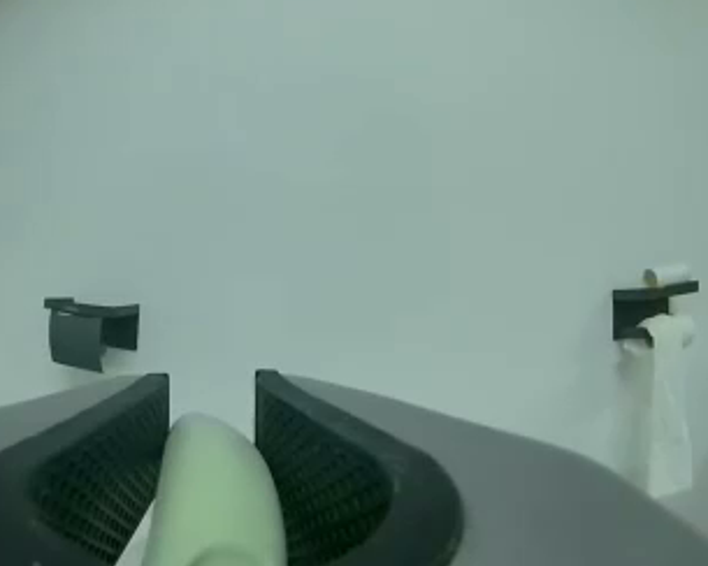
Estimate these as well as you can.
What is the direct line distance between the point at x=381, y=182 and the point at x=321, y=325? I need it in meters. 0.295 m.
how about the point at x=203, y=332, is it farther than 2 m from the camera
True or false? False.
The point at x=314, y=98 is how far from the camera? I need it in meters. 0.681 m.
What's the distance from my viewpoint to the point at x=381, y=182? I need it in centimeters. 68.6 cm.
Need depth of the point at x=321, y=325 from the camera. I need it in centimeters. 66.8 cm.
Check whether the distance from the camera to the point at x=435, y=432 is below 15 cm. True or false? True.
